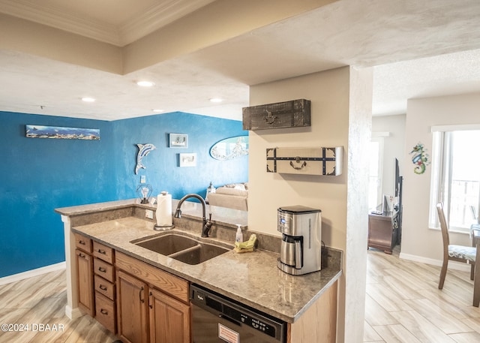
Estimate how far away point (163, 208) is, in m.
2.611
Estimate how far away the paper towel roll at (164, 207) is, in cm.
264.5
